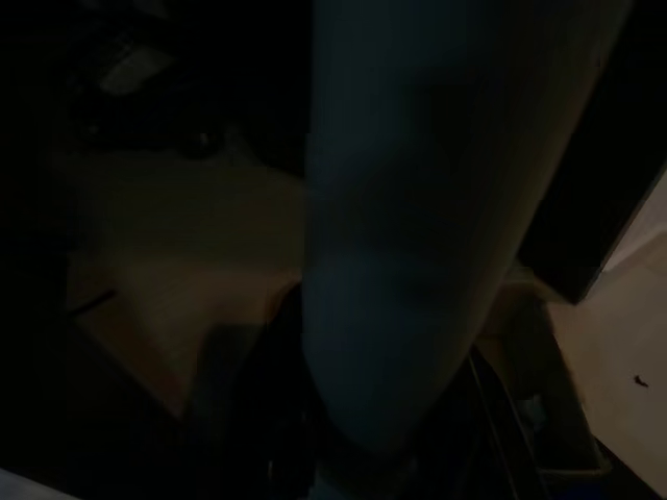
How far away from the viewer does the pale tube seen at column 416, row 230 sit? 5.9cm
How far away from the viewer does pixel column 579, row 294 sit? 85.5cm
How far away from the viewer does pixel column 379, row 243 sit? 6.0cm
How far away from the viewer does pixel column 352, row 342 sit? 6.2cm
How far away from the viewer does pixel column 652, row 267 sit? 90.0cm
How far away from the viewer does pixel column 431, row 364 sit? 6.4cm
